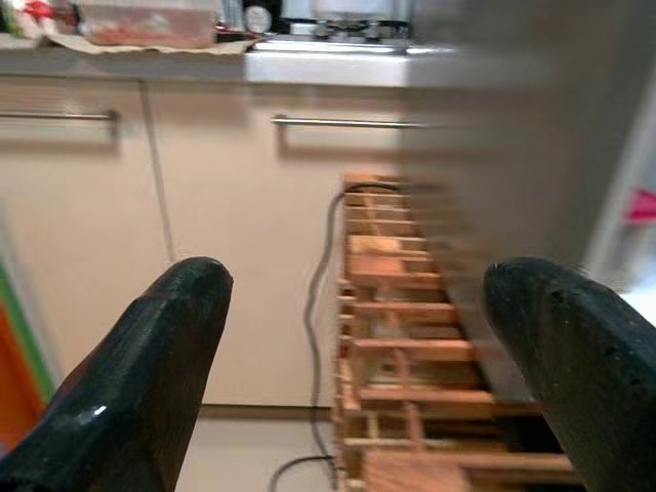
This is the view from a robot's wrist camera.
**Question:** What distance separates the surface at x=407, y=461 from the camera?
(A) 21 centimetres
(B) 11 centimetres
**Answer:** (A) 21 centimetres

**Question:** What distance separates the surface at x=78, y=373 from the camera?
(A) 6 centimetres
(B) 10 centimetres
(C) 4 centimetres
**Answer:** (A) 6 centimetres

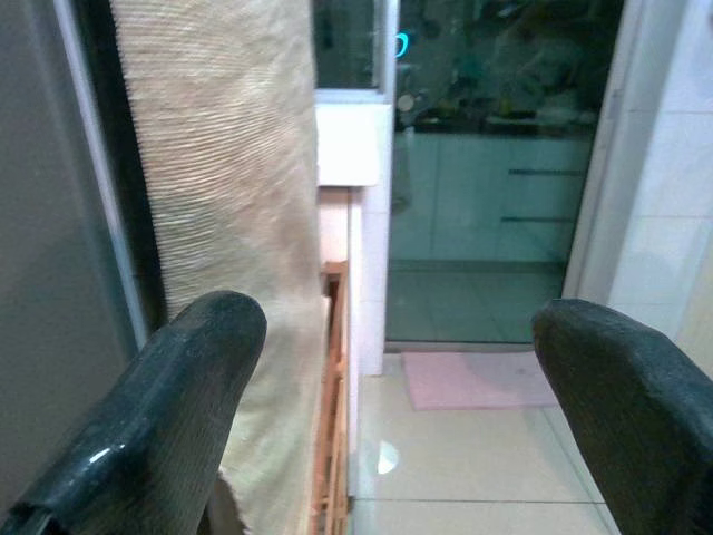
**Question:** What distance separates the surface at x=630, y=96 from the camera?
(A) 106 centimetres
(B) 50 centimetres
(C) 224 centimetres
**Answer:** (A) 106 centimetres

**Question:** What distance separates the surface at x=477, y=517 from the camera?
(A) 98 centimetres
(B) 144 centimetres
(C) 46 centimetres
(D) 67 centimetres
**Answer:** (A) 98 centimetres

